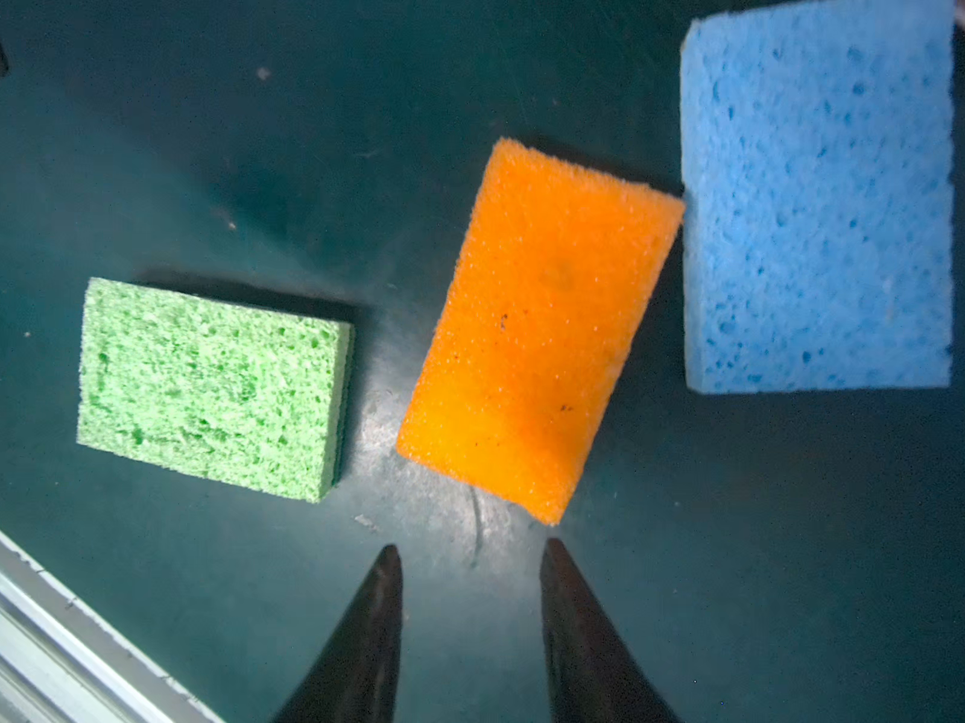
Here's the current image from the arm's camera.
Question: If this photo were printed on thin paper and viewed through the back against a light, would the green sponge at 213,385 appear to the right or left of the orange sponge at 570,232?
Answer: right

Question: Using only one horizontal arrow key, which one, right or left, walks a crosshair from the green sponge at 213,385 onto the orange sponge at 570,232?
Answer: right

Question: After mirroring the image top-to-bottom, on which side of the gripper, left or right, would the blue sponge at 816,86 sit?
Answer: right

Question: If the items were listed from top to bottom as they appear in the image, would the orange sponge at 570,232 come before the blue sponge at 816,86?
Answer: no

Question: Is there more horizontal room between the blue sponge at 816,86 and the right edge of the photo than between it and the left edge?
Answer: no

